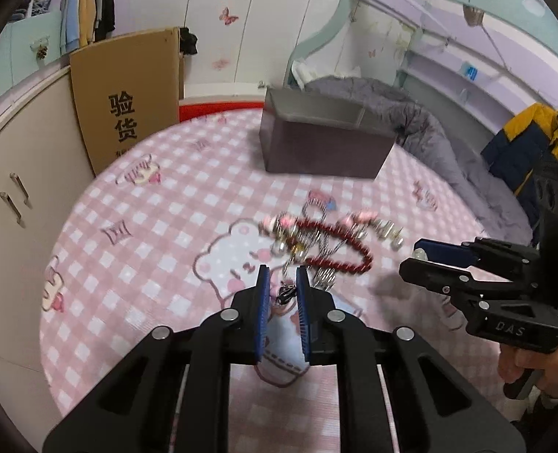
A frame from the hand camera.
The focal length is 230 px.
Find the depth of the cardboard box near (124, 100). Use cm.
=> 60.4
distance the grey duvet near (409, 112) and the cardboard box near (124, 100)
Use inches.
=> 51.5
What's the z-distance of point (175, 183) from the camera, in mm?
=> 200
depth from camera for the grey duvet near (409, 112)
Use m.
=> 0.916
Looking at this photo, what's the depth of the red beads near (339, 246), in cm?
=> 19.1
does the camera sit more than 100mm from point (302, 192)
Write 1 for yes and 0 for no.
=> 1
